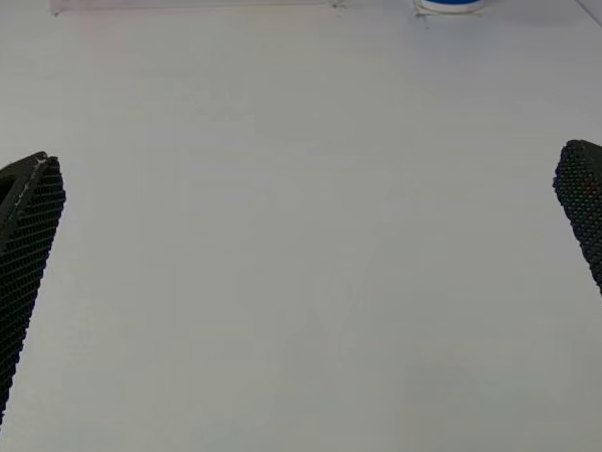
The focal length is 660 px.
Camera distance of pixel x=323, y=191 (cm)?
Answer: 34.9 cm.
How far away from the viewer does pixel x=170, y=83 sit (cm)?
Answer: 43.5 cm.
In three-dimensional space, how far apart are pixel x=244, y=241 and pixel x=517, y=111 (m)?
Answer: 0.201 m.
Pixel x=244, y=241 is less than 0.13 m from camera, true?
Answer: No.
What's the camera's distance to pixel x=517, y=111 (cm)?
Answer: 41.1 cm.
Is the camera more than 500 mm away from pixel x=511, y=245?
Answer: No.
